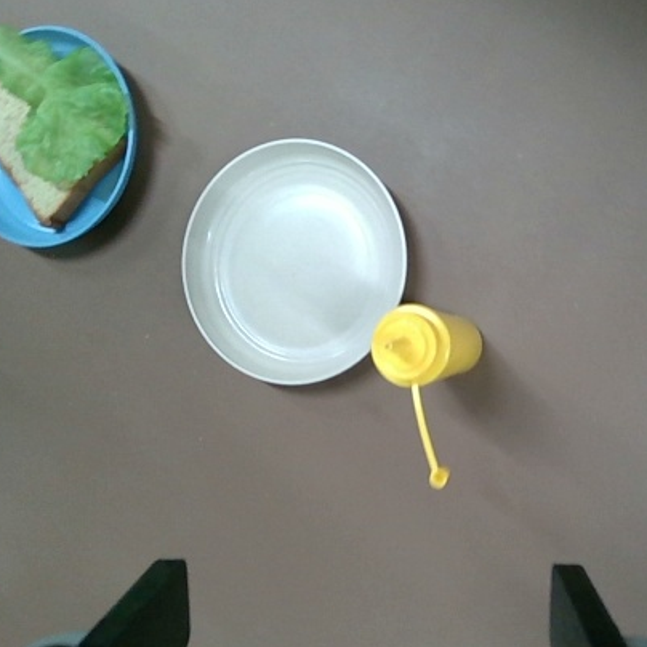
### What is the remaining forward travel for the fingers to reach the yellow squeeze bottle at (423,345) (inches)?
The gripper's remaining advance to be level with the yellow squeeze bottle at (423,345) is 7.3 inches.

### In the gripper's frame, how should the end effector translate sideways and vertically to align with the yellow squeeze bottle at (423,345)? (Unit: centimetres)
To line the gripper up with the yellow squeeze bottle at (423,345) in its own frame, it should move 1.7 centimetres to the right and 4.2 centimetres up.

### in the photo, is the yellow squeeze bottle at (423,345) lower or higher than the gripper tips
In the photo, the yellow squeeze bottle at (423,345) appears higher than the gripper tips.

